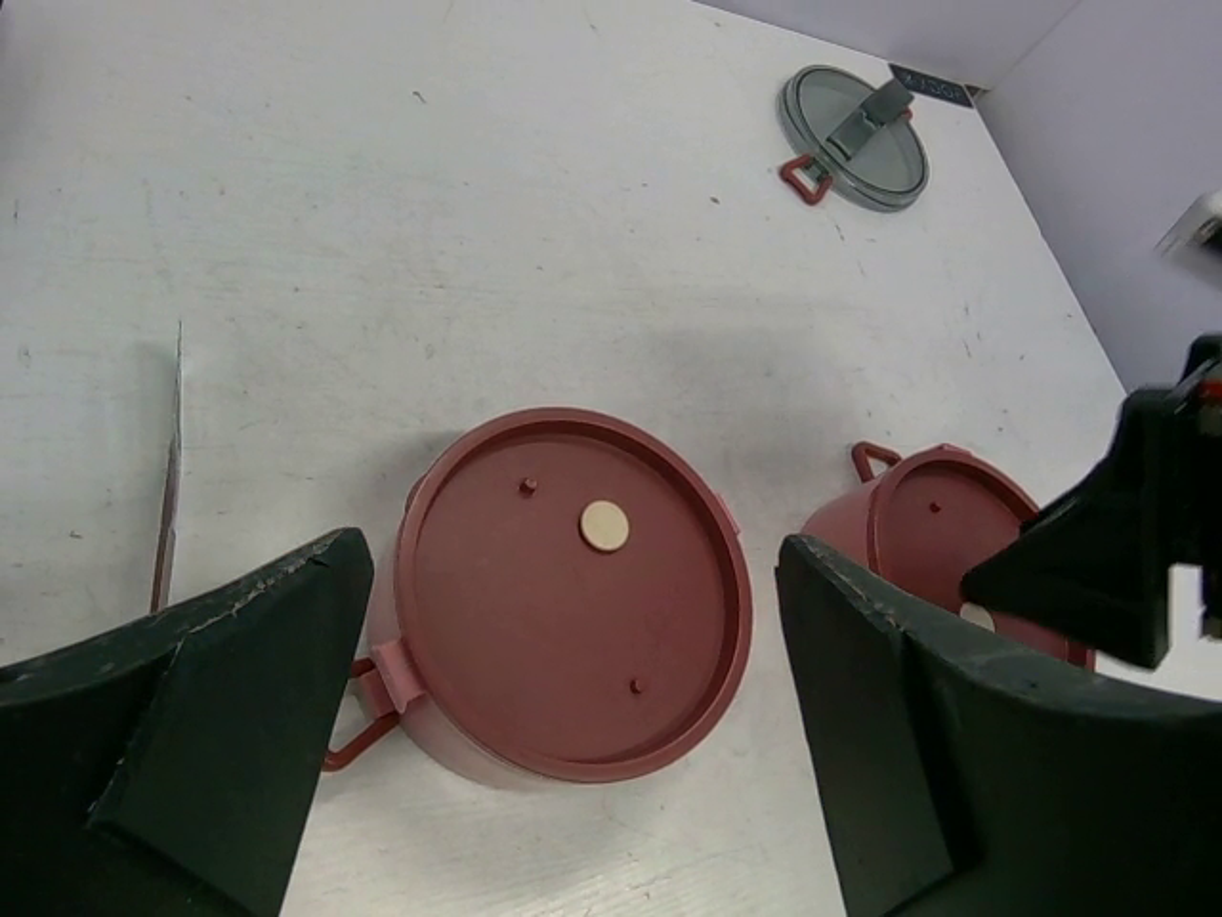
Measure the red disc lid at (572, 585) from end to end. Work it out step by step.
Actual span ≈ 14.0 cm
Opposite edges: (572, 411), (572, 778)
Span in the image = 778 - 411 = 367 px
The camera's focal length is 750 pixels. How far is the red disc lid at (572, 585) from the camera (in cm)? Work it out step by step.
Distance from the camera = focal length · actual span / span in the image = 750 · 14.0 / 367 = 28.6 cm
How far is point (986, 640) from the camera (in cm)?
9.0
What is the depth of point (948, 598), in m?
0.368
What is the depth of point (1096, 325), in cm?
70.3
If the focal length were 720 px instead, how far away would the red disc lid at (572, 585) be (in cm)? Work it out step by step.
Distance from the camera = focal length · actual span / span in the image = 720 · 14.0 / 367 = 27.5 cm
